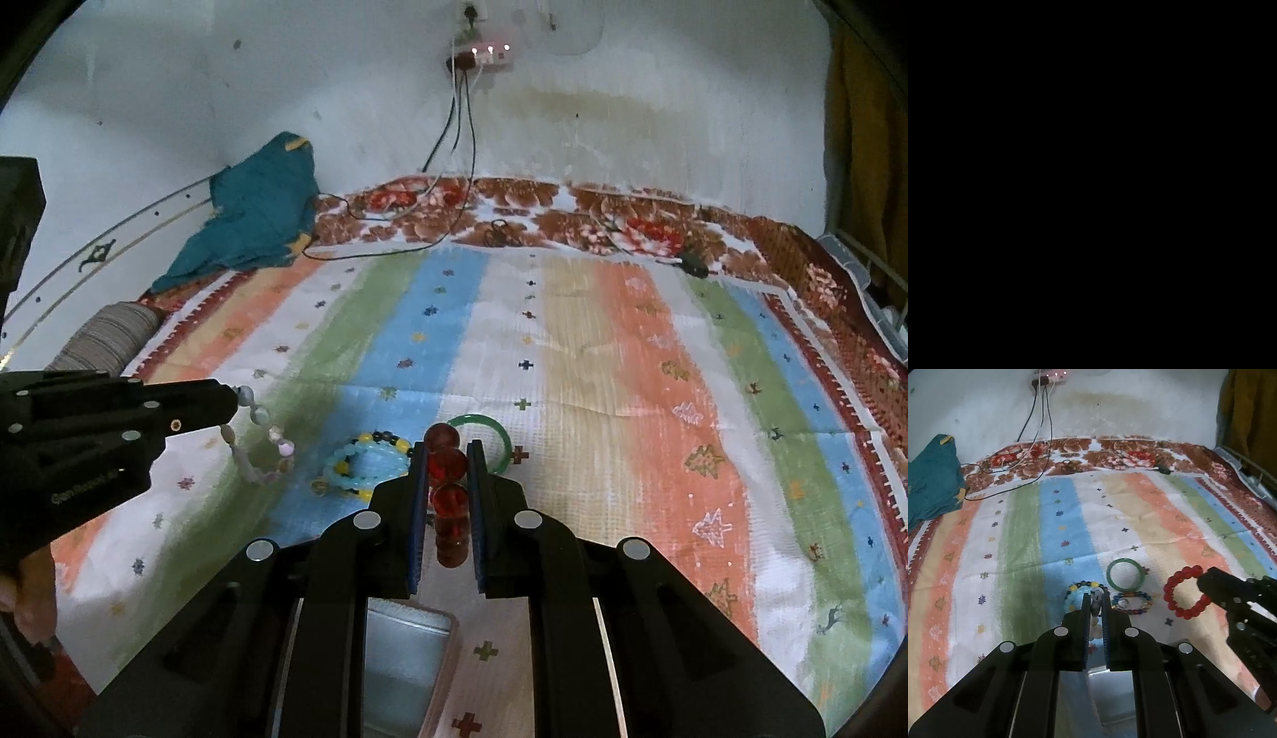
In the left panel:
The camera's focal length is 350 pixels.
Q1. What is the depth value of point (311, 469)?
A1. Approximately 30.2 cm

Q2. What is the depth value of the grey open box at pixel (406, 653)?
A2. Approximately 17.5 cm

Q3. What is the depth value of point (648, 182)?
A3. Approximately 73.5 cm

